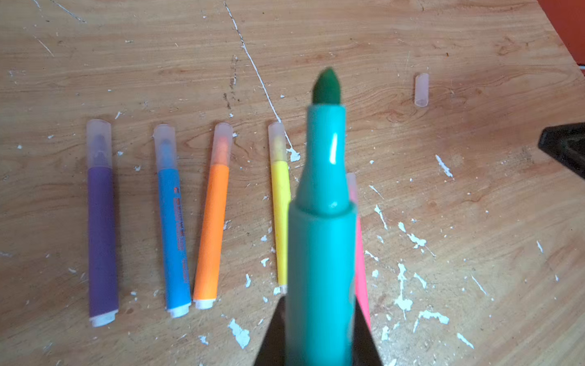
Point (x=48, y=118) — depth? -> 224 millimeters
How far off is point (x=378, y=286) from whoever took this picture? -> 252 millimeters
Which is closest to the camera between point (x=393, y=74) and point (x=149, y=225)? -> Point (x=149, y=225)
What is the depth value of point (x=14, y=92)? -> 223 millimeters
